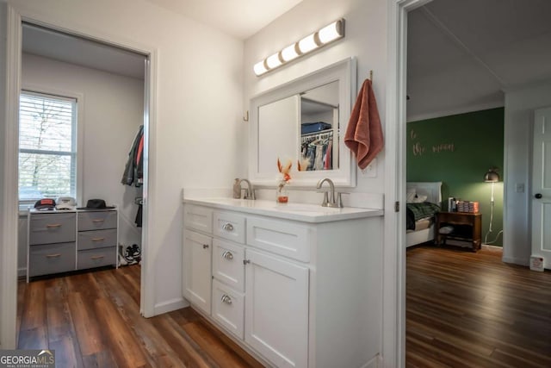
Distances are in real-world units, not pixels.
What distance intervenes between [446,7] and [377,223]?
181 cm

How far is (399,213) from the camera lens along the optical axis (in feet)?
5.23

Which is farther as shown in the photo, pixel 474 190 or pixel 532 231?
pixel 474 190

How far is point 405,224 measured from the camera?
1.61 m

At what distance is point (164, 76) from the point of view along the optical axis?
2314 millimetres

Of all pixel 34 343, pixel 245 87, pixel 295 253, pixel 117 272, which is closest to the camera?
pixel 295 253

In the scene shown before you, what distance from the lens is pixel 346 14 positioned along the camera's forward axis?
185cm

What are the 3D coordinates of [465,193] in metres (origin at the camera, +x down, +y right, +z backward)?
(0.17, 3.41, -5.15)

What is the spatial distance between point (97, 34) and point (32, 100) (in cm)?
206

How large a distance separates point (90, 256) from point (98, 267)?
18 cm

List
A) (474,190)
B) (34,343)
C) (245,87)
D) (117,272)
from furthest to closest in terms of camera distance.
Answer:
(474,190) → (117,272) → (245,87) → (34,343)

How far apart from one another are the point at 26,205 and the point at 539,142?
6.23 m

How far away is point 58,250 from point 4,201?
70.4 inches

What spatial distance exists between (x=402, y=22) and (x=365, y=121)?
579 millimetres

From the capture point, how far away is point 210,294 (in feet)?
6.68

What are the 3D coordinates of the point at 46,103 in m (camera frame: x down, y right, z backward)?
(-0.96, -2.74, -3.43)

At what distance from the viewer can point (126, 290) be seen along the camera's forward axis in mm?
2781

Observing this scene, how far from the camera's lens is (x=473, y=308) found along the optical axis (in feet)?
8.03

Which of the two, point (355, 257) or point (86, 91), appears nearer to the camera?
point (355, 257)

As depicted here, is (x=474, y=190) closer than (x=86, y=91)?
No

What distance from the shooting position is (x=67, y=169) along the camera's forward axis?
3.56 meters

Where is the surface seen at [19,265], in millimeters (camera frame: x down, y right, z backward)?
(902, -2825, -3164)

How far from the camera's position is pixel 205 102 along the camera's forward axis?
254 cm
